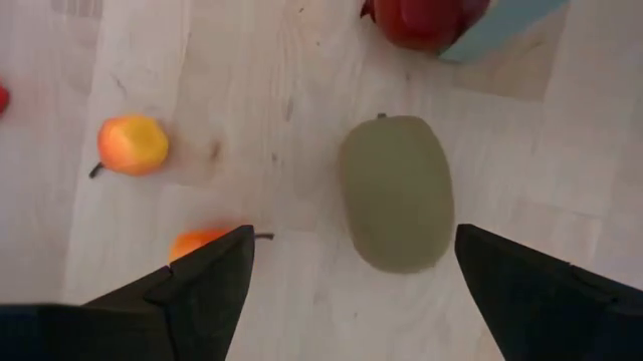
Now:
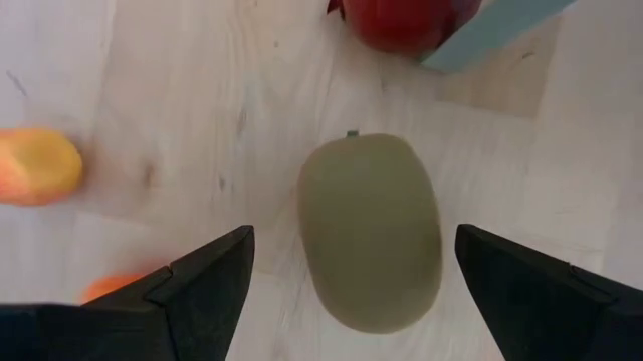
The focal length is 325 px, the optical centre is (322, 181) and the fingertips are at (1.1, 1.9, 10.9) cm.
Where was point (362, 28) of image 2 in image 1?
[389, 29]
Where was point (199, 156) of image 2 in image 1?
[256, 137]
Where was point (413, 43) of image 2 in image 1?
[431, 41]
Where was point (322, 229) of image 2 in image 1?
[356, 196]
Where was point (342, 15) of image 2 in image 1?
[373, 18]
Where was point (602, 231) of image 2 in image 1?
[602, 199]
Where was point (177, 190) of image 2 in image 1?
[238, 164]
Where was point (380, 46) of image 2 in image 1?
[404, 44]
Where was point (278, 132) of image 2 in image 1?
[320, 116]
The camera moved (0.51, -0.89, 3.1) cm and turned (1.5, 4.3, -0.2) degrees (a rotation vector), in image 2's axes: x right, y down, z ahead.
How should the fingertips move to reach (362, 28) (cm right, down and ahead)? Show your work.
Same point in image 1: (389, 29)
Lens distortion: small
Corrected for the turn = (389, 29) rotated by (-1.5, -4.3, 0.2) degrees = (364, 41)
Shift in y = 41 - 28 = 13 px
Pixels from centre = 41 - 181 = -140 px
Depth = (focal length * move down - pixels from centre * move ahead) / shift = (325 * (-0.89) - (-140) * 3.1) / 13 = (-289.25 - (-434)) / 13 = 144.75 / 13 = 11.1 cm
Right of the camera = (x - centre x) * depth / focal length = (362 - 322) * 11.1 / 325 = 1.4 cm
Down from the camera = (y - centre y) * depth / focal length = (28 - 181) * 11.1 / 325 = -5.2 cm
From the fingertips = (right, down, depth) - fingertips = (1.4, -5.2, 11.1) - (1.1, 1.9, 10.9) = (0.3, -7.1, 0.2) cm
Between the fingers? no
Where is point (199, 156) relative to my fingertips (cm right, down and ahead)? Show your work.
Same point in image 1: (256, 137)
Lens distortion: small
Corrected for the turn = (256, 137) rotated by (-1.5, -4.3, 0.2) degrees = (231, 145)
Shift in x = 231 - 199 = 32 px
Pixels from centre = 231 - 322 = -91 px
Depth = (focal length * move right - pixels from centre * move ahead) / shift = (325 * 0.51 - (-91) * 3.1) / 32 = (165.75 - (-282.1)) / 32 = 447.85 / 32 = 14.0 cm
Right of the camera = (x - centre x) * depth / focal length = (199 - 322) * 14.0 / 325 = -5.3 cm
Down from the camera = (y - centre y) * depth / focal length = (156 - 181) * 14.0 / 325 = -1.1 cm
From the fingertips = (right, down, depth) - fingertips = (-5.3, -1.1, 14.0) - (1.1, 1.9, 10.9) = (-6.4, -3.0, 3.1) cm
Between the fingers? no
